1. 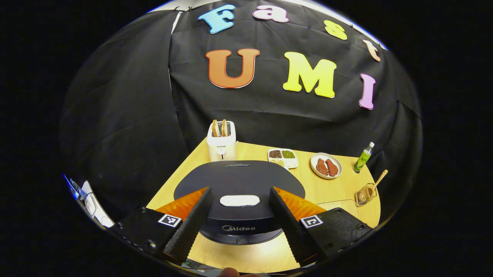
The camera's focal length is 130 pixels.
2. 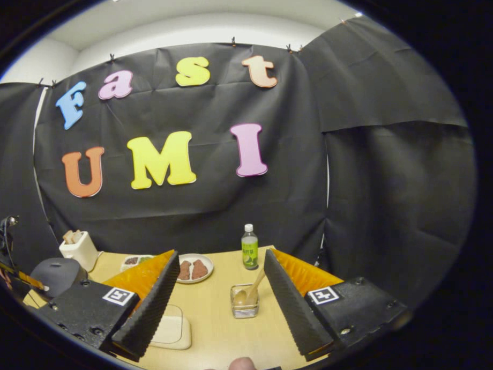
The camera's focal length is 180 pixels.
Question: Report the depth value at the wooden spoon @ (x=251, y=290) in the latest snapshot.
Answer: 39.7 centimeters.

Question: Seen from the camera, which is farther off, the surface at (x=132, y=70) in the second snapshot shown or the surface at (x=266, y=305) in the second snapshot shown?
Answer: The surface at (x=132, y=70) in the second snapshot shown.

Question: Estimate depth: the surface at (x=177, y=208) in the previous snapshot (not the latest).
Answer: 8.5 centimeters.

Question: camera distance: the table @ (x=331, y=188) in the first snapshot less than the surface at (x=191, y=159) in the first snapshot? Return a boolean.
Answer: True

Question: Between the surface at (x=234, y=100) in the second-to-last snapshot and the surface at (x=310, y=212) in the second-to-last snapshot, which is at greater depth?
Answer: The surface at (x=234, y=100) in the second-to-last snapshot.

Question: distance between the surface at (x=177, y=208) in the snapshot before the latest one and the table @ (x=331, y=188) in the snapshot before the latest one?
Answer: 55.8 centimeters.

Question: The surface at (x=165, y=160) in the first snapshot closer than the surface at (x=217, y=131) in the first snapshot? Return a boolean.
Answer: False

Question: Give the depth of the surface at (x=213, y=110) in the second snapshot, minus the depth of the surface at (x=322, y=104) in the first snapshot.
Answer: 23.3 centimeters.

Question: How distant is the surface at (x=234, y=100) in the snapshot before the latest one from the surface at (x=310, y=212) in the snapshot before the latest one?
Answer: 70.5 centimeters.

